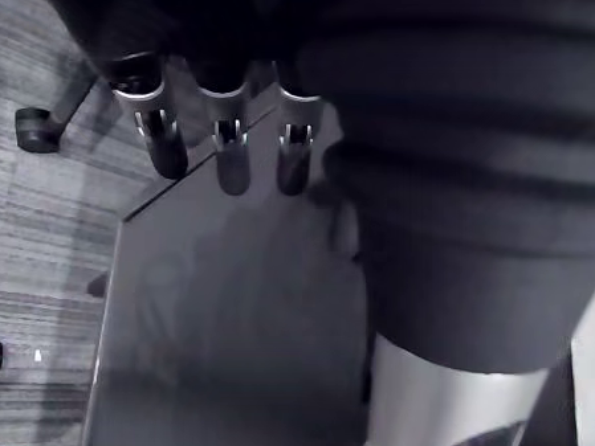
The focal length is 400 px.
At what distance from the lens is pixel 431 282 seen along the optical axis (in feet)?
0.201

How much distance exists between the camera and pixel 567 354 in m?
0.085

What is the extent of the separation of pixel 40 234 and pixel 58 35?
30.8 centimetres

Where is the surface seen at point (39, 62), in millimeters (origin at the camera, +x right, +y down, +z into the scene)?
(-383, -237, 618)

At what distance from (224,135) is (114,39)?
6.1 centimetres

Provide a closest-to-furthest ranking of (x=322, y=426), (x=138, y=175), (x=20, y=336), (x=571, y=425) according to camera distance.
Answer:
(x=571, y=425) < (x=322, y=426) < (x=20, y=336) < (x=138, y=175)

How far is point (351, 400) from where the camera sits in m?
0.131

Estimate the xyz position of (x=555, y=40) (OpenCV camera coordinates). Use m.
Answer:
(0.029, -0.020, 0.045)

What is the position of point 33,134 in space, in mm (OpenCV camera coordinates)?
(-363, -121, 569)

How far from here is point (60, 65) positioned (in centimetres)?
63.4

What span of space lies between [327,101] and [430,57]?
0.77 inches

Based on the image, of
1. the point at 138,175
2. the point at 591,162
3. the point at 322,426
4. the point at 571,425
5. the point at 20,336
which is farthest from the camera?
the point at 138,175

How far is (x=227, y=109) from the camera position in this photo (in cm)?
12.2

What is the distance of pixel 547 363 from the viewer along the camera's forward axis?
0.064 m

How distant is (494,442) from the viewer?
69 mm

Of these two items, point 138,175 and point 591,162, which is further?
point 138,175

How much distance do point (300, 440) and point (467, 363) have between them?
106 millimetres

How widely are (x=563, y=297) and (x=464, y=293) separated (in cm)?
1.5

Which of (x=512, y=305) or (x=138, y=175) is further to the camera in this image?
(x=138, y=175)

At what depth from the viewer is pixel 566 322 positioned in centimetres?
6.1

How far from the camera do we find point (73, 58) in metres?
0.645

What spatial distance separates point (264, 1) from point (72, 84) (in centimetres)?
62.0
